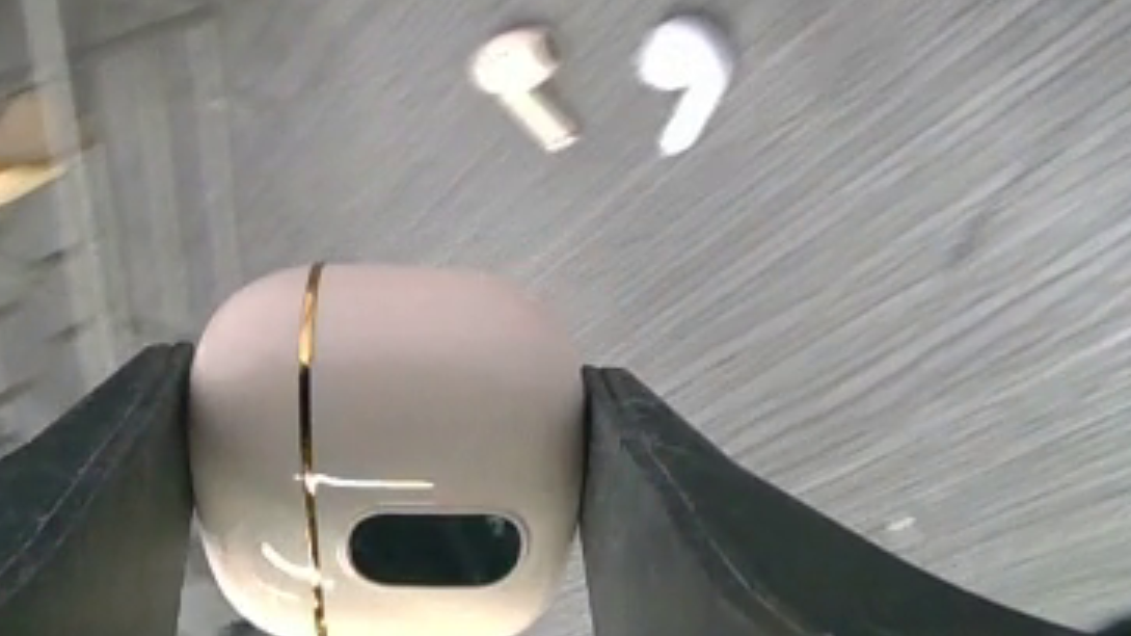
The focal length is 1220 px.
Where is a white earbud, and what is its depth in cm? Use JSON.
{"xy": [687, 57], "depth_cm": 26.7}
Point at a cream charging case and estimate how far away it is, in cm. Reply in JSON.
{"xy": [387, 416], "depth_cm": 13.0}
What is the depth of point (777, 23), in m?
0.26
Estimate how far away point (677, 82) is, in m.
0.27
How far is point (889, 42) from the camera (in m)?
0.24
